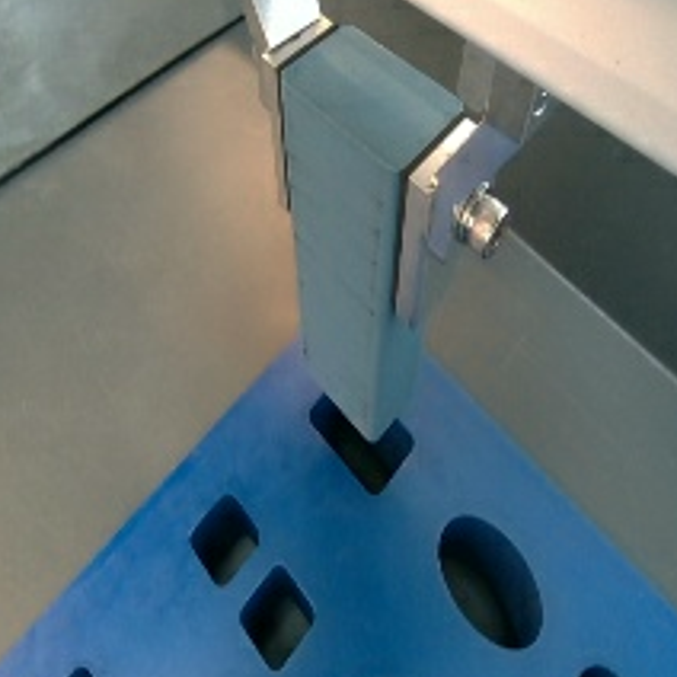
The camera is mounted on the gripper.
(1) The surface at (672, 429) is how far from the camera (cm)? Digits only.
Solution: 28.1
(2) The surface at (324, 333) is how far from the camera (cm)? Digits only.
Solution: 16.8
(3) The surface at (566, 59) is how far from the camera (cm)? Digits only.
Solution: 7.0
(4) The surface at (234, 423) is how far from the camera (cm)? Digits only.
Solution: 22.6
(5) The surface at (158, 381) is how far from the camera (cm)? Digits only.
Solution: 28.9
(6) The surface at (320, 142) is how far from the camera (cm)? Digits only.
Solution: 12.0
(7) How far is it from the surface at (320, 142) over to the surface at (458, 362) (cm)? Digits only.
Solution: 19.8
